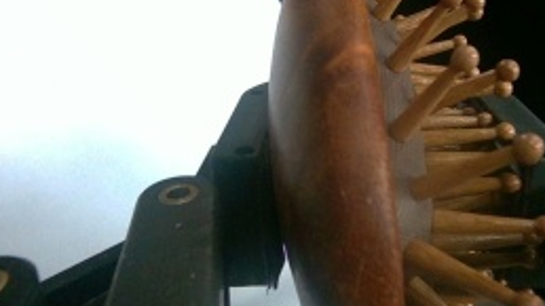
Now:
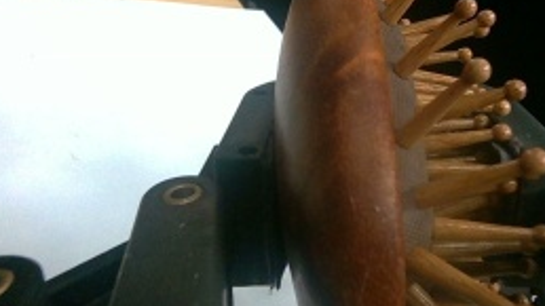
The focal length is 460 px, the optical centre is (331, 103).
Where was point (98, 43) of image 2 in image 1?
out of view
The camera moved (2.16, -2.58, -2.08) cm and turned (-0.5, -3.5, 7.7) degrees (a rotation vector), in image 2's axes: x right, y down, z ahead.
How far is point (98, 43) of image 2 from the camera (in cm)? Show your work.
In image 1: out of view, so can't triangulate
Depth by eye: about 35.7 cm
